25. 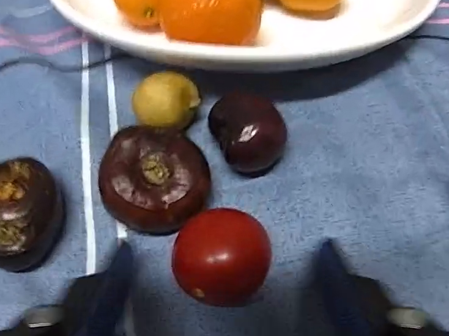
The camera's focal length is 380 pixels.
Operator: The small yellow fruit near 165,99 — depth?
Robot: Close to 14.9 centimeters.
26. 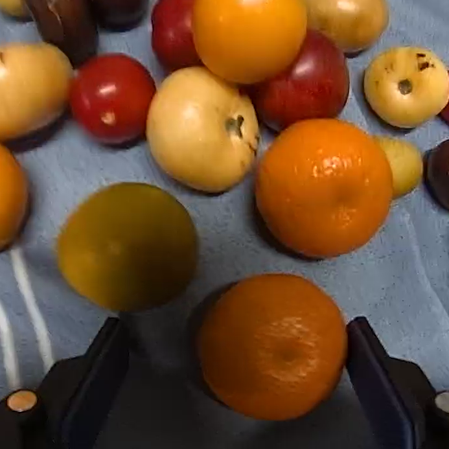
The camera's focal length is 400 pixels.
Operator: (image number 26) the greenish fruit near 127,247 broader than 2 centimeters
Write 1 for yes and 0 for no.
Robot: 1
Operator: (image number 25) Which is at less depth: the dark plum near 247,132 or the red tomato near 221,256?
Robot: The red tomato is the nearer one.
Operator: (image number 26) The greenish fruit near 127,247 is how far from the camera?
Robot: I'd estimate 10.3 centimeters.
